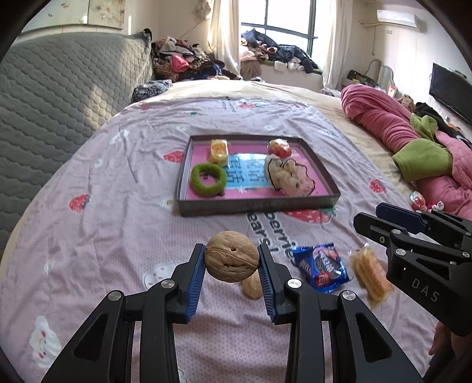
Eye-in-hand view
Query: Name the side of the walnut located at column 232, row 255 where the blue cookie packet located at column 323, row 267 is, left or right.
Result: right
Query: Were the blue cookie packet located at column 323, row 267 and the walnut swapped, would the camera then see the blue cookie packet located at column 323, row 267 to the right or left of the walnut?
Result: left
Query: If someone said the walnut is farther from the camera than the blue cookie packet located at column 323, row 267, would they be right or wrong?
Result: wrong
